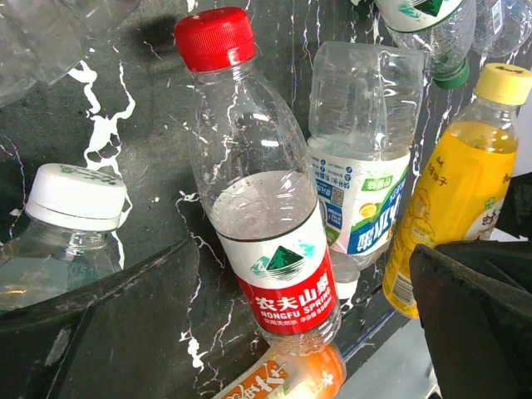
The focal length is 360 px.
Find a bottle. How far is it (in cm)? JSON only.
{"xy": [247, 141], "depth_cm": 15.8}
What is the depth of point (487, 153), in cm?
23.6
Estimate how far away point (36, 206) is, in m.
0.120
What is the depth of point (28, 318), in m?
0.071
